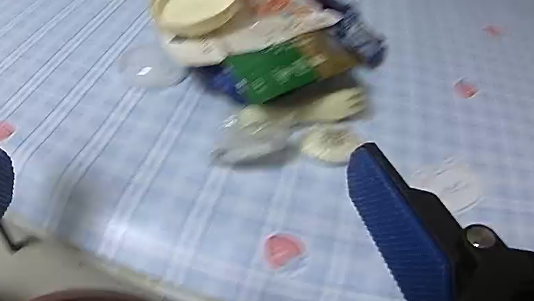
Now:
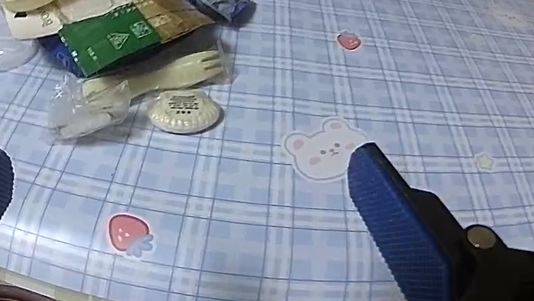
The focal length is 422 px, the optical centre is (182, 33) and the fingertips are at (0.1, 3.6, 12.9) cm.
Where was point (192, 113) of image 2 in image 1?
[340, 147]
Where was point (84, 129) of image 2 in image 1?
[247, 155]
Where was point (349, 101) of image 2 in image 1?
[466, 145]
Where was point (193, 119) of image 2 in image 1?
[341, 152]
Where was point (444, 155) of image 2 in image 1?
out of view
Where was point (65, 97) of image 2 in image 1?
[236, 126]
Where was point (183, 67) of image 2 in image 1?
[331, 103]
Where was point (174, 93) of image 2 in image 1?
[323, 127]
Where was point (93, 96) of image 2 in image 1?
[259, 126]
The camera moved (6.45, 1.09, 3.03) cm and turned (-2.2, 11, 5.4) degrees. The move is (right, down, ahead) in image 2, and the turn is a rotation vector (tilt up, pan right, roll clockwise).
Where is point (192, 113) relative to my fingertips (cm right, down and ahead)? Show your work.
Match in image 1: (340, 147)
Lens distortion: too large to triangulate
Depth: about 29.9 cm
Right of the camera = (x - centre x) * depth / focal length = (192 - 182) * 29.9 / 422 = 0.7 cm
Down from the camera = (y - centre y) * depth / focal length = (113 - 33) * 29.9 / 422 = 5.7 cm
From the fingertips = (right, down, depth) - fingertips = (0.7, 5.7, 29.9) - (0.1, 3.6, 12.9) = (0.6, 2.1, 17.0) cm
Between the fingers? no
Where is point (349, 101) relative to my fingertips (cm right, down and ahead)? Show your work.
Match in image 1: (466, 145)
Lens distortion: too large to triangulate
Depth: about 32.5 cm
Right of the camera: about 13.8 cm
Down from the camera: about 5.6 cm
From the fingertips = (right, down, depth) - fingertips = (13.8, 5.6, 32.5) - (0.1, 3.6, 12.9) = (13.7, 2.0, 19.6) cm
Between the fingers? no
